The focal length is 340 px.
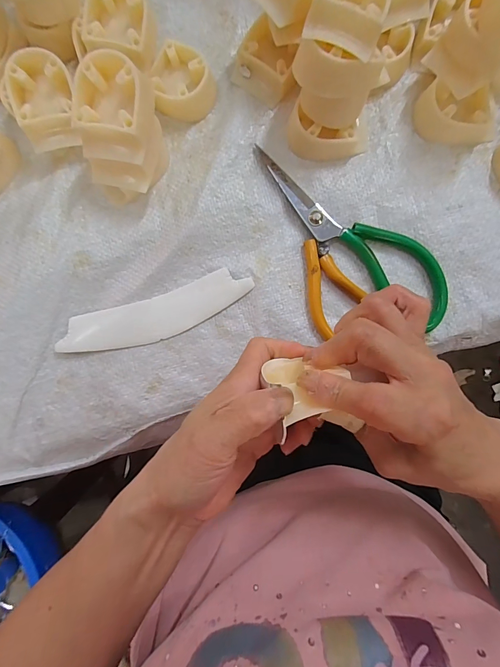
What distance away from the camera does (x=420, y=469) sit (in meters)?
0.18

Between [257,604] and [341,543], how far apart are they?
6.8cm

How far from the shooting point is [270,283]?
27.1 centimetres

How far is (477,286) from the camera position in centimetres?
27.0

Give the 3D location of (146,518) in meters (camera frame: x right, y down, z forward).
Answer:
(-0.056, 0.100, 0.186)

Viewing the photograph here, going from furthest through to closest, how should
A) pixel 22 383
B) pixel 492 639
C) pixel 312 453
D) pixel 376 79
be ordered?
pixel 312 453 > pixel 22 383 > pixel 376 79 > pixel 492 639

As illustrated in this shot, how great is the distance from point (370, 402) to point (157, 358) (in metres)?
0.18

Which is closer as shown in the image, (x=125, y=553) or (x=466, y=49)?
(x=125, y=553)

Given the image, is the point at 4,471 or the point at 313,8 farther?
the point at 4,471

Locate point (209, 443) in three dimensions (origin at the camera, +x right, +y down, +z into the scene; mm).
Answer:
(-20, 53, 164)

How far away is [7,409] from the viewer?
0.27m

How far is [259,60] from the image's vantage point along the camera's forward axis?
0.27 meters

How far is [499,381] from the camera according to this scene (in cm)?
96.4

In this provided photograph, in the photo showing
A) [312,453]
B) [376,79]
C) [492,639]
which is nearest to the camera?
[492,639]

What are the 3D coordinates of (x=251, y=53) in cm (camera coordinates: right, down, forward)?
(0.1, -21.9, 26.9)

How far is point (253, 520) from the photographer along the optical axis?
26.3cm

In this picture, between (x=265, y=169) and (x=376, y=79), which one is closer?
(x=376, y=79)

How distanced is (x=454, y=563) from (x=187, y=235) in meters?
0.32

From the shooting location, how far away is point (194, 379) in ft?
0.90

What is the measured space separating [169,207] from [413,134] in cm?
20.5

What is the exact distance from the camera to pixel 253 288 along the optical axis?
271 millimetres

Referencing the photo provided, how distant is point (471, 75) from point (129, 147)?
243 mm

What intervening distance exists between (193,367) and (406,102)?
0.903 ft
